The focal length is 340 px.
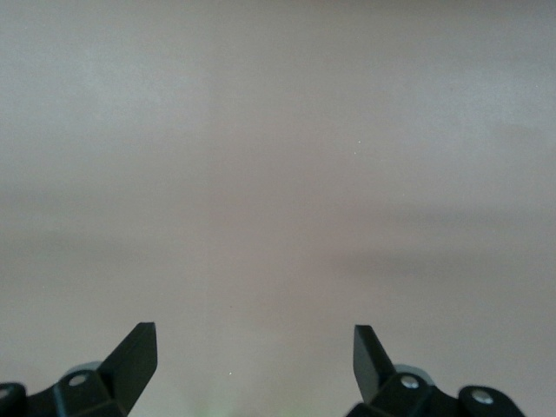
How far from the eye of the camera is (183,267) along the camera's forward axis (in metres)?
0.597

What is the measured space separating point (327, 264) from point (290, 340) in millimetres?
165

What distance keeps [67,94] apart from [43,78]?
42 millimetres

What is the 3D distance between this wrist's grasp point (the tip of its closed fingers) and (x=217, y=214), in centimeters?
42.6

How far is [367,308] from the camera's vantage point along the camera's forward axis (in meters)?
0.607

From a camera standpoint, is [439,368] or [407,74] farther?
[439,368]

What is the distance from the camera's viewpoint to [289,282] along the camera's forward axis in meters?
0.600

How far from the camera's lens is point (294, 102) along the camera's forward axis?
0.534m

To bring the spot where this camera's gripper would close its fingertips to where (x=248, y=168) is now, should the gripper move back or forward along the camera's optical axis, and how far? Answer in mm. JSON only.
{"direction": "forward", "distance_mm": 394}

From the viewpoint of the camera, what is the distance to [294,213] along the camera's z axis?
57.3 cm

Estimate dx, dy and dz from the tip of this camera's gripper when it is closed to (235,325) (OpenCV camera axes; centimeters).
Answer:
(-7.1, 15.4, 45.7)

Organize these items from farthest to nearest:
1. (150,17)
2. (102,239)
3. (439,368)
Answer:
1. (439,368)
2. (102,239)
3. (150,17)

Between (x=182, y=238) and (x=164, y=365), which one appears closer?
(x=182, y=238)

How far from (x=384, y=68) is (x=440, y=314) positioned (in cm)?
43.8

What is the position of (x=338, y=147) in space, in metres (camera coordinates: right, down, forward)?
(0.095, -0.102, 0.547)

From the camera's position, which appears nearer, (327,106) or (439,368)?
(327,106)

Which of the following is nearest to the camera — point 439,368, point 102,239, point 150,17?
point 150,17

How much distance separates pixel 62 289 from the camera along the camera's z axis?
610mm

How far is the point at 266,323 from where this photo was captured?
618mm

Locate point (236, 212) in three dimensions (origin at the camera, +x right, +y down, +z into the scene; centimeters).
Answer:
(-7.4, 0.4, 57.4)

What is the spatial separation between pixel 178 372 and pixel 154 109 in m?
0.487

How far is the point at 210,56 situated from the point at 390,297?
1.664ft

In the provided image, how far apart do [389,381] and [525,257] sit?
614mm

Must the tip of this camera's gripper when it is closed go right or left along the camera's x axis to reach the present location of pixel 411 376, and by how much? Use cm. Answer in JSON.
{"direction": "right", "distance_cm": 5.3}

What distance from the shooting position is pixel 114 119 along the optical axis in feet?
1.784

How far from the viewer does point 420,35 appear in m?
0.509

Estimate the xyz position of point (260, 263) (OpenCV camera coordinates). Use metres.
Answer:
(-0.035, 0.095, 0.593)
